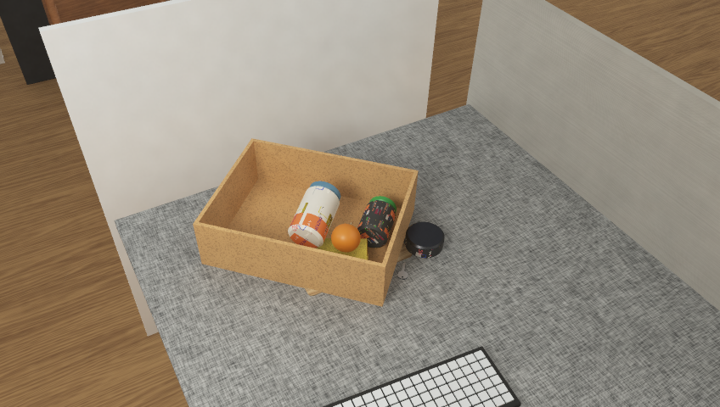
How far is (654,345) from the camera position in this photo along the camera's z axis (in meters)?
1.223

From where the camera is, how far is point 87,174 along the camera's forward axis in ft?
8.724

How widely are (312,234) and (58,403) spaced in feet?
3.717

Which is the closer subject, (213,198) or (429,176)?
(213,198)

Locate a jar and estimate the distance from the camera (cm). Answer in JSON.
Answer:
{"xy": [315, 214], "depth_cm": 130.7}

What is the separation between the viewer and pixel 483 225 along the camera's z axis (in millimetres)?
1456

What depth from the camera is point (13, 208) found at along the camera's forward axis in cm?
250.0

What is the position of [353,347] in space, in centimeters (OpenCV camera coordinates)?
(-1.2, 27.5, 120.7)

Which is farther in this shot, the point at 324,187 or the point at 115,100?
the point at 115,100

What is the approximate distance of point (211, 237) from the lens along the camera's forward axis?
1285 mm

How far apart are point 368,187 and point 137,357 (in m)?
1.045

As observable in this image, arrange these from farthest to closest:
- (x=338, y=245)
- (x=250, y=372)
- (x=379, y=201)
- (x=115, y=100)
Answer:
(x=115, y=100)
(x=379, y=201)
(x=338, y=245)
(x=250, y=372)

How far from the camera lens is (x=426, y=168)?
1.605 metres

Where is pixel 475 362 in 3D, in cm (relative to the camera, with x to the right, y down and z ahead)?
(21.4, 29.4, 116.7)

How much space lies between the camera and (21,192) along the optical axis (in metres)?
2.570

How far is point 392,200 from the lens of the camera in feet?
4.856

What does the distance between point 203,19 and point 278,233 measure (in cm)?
54.3

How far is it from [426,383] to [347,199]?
52.3 centimetres

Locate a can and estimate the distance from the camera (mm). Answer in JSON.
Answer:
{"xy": [424, 239], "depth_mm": 1368}
